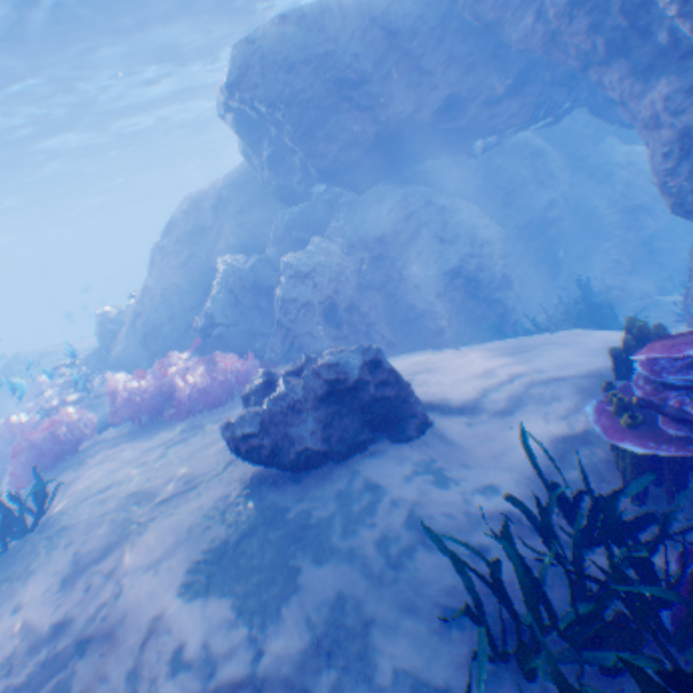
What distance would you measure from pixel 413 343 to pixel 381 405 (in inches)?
264

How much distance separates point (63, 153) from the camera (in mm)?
34182

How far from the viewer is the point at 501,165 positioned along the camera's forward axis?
16018 millimetres

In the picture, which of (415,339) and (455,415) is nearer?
(455,415)

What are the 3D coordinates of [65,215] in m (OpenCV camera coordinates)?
(-27.48, -12.85, 58.85)

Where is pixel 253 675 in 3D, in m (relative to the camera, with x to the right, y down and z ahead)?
(-0.72, 2.39, 5.03)

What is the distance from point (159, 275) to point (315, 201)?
15.4ft

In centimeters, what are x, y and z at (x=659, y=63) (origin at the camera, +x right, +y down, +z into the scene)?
(450, -415, 932)

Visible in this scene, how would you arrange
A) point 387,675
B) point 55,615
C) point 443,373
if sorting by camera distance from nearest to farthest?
point 387,675, point 55,615, point 443,373

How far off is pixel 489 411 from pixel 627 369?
156cm

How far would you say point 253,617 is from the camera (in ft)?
17.7

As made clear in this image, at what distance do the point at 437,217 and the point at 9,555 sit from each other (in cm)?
1029

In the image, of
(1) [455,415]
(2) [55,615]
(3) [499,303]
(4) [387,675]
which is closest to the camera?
(4) [387,675]

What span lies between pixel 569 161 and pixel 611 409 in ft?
45.9

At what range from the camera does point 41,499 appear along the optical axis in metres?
8.59

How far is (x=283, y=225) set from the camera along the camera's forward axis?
47.5 feet

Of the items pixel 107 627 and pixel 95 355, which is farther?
pixel 95 355

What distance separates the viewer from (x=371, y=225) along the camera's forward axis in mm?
13670

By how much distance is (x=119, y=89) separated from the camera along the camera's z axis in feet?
85.8

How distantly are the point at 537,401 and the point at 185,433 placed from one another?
16.5 feet

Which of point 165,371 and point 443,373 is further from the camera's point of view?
point 165,371

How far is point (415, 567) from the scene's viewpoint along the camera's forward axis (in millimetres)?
5535

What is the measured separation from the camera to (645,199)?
18.8 meters
